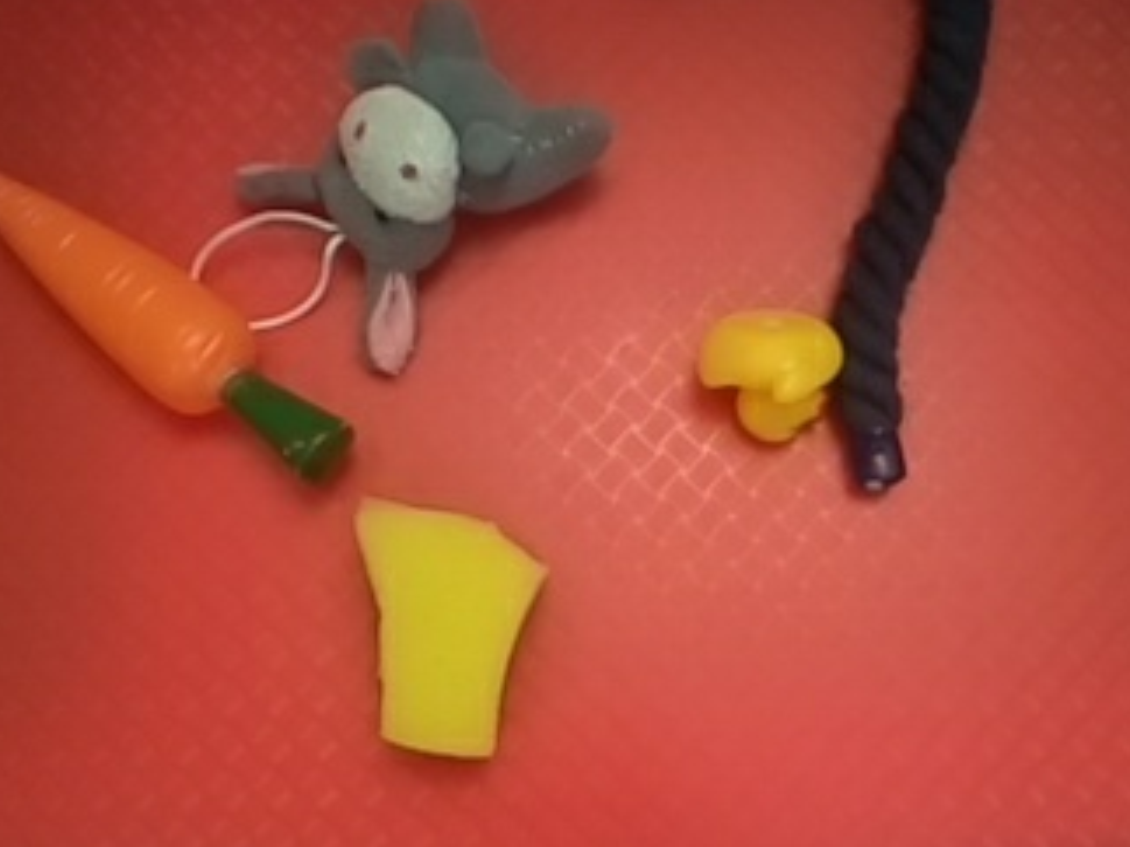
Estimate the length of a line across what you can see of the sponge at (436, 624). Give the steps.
Actual size ≈ 6.1 cm
Edges: (414, 749), (457, 511)
Size in pixels = √((457 - 414)² + (749 - 511)²) = 242 px
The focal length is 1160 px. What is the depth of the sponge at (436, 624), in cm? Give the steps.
Depth = focal length × actual size / size in pixels = 1160 × 6.1 / 242 = 29.2 cm
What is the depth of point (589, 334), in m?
0.311
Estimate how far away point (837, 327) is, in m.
0.306
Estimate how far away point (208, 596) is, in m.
0.304
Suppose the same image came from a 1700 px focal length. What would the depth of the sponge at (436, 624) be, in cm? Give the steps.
Depth = focal length × actual size / size in pixels = 1700 × 6.1 / 242 = 42.9 cm
